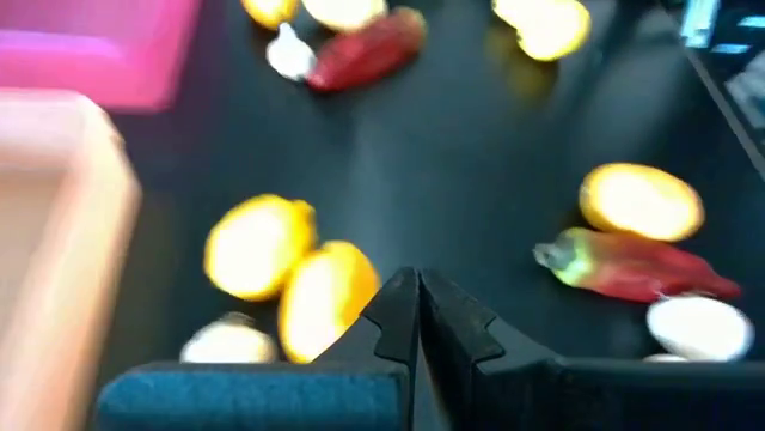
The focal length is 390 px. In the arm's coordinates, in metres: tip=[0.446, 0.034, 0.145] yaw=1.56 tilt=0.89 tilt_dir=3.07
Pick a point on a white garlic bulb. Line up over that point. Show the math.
White garlic bulb: pixel (227, 343)
Going straight down, the gripper lands at: (385, 373)
Error right in the image: about -0.086 m
Error up in the image: about 0.009 m
Image right, in the arm's axes = (cos(yaw), sin(yaw)) = (cos(1.56), sin(1.56)) = (0.011, 1.000)
Image up, in the arm's axes = (-sin(yaw), cos(yaw)) = (-1.000, 0.011)
Move = error right * image right + error up * image up = -0.086 * (0.011, 1.000) + 0.009 * (-1.000, 0.011) = (-0.010, -0.086) m
New position = tip + move = (0.446, 0.034) + (-0.010, -0.086) = (0.436, -0.052) m
Length of the move = sqrt((-0.010)^2 + (-0.086)^2) = 0.087 m
Lined up before moving (within 0.02 m)? 0.087 >= 0.02, so no
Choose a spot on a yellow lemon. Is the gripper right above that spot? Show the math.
Yellow lemon: pixel (636, 199)
Going straight down, the gripper lands at: (385, 373)
Error right in the image: about 0.175 m
Error up in the image: about 0.111 m
Image right, in the arm's axes = (cos(yaw), sin(yaw)) = (cos(1.56), sin(1.56)) = (0.011, 1.000)
Image up, in the arm's axes = (-sin(yaw), cos(yaw)) = (-1.000, 0.011)
Move = error right * image right + error up * image up = 0.175 * (0.011, 1.000) + 0.111 * (-1.000, 0.011) = (-0.109, 0.176) m
New position = tip + move = (0.446, 0.034) + (-0.109, 0.176) = (0.337, 0.210) m
Length of the move = sqrt((-0.109)^2 + 0.176^2) = 0.207 m
Lined up (within 0.02 m)? 0.207 >= 0.02, so no
